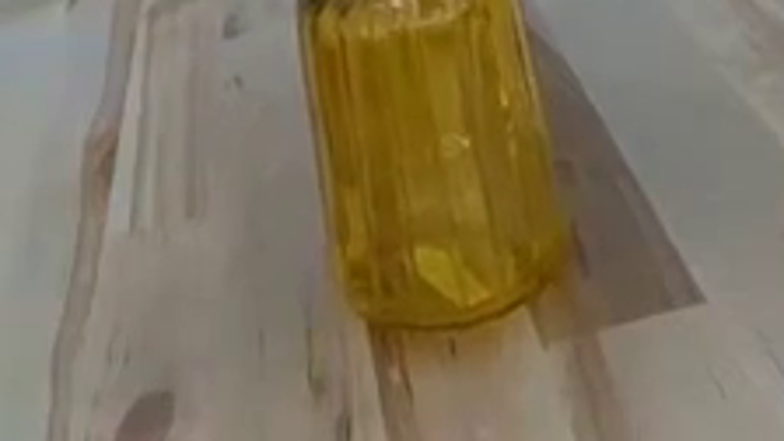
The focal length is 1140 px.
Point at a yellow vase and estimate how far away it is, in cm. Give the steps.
Position in the image: (449, 229)
Edge pixels: (315, 115), (531, 69)
Size in pixels = √((531 - 315)² + (115 - 69)²) = 221 px
Real size ≈ 5.4 cm
Depth = focal length × real size / size in pixels = 1140 × 5.4 / 221 = 27.9 cm
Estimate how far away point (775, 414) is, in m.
0.260
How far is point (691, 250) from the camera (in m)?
0.315
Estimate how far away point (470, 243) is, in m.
0.291
